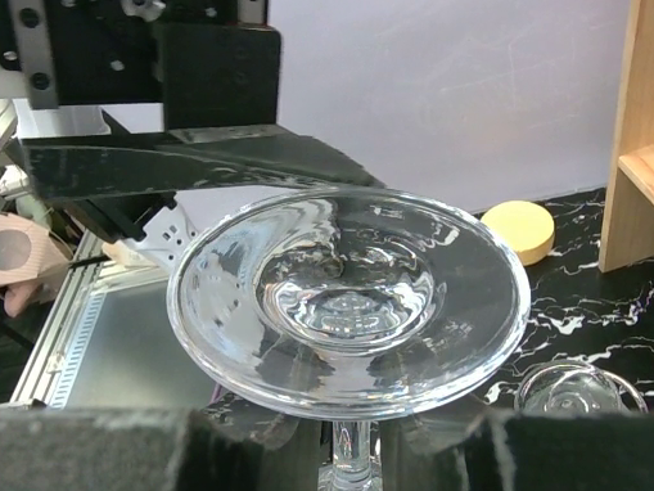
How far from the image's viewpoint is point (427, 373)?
0.08 m

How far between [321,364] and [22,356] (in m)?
2.53

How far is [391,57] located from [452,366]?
66.8 cm

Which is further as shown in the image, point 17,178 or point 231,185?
point 17,178

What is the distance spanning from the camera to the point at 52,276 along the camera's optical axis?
2.25m

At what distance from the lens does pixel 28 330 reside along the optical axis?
221.9 centimetres

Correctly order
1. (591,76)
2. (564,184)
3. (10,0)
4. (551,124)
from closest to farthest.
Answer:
(10,0), (591,76), (551,124), (564,184)

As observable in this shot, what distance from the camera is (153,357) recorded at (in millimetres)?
855

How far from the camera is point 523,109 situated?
2.402ft

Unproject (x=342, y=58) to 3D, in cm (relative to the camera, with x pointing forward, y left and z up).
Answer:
(68.7, -2.2, 25.2)

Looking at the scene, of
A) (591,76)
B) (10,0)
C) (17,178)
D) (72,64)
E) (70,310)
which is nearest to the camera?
(10,0)

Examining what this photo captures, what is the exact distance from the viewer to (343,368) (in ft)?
0.27

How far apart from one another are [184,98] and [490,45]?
1.887 ft

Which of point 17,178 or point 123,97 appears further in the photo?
point 17,178

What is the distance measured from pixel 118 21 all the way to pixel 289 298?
0.14m

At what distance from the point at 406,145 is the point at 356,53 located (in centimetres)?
17.0

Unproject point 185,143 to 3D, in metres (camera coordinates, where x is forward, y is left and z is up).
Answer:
(0.185, 0.051, 0.037)

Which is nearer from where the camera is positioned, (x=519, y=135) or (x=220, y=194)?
(x=519, y=135)

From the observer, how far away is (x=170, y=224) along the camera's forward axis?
1.740ft

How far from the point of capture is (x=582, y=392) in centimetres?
27.2

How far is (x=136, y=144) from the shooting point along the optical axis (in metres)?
0.18

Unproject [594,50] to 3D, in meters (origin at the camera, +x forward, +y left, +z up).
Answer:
(0.661, -0.360, 0.263)

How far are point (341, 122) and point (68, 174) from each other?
0.61 m
